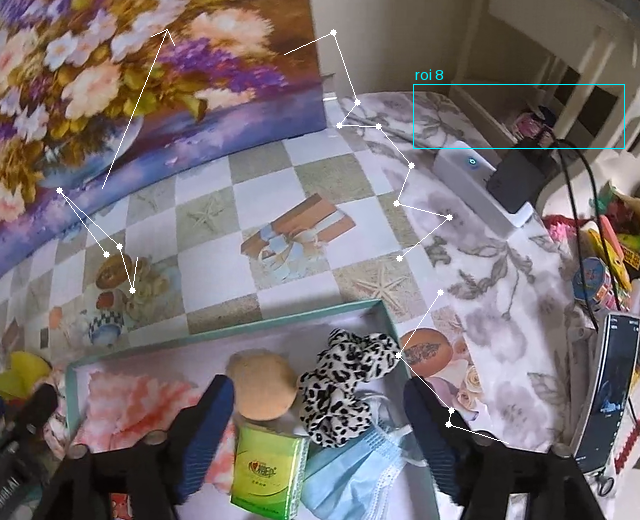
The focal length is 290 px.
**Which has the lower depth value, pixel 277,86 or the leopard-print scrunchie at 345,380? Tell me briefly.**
The leopard-print scrunchie at 345,380.

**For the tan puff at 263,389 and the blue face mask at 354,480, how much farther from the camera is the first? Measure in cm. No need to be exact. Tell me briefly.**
The tan puff at 263,389 sits 4 centimetres further back.

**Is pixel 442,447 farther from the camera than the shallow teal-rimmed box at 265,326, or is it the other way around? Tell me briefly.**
Looks like the shallow teal-rimmed box at 265,326.

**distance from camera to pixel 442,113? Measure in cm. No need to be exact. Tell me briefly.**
I'd estimate 36 centimetres.

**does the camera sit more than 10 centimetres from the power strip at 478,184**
yes

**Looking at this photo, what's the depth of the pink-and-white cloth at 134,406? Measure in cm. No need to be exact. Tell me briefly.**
16 centimetres.

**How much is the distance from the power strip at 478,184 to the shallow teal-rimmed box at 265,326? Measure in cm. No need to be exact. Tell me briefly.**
Approximately 24 centimetres.

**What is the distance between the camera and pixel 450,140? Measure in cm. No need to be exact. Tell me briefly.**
33 centimetres from the camera.

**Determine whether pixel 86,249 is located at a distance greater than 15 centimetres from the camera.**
yes

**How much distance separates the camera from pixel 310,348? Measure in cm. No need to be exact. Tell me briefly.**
It's 22 centimetres away.

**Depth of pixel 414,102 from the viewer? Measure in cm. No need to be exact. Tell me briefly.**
Looks like 37 centimetres.

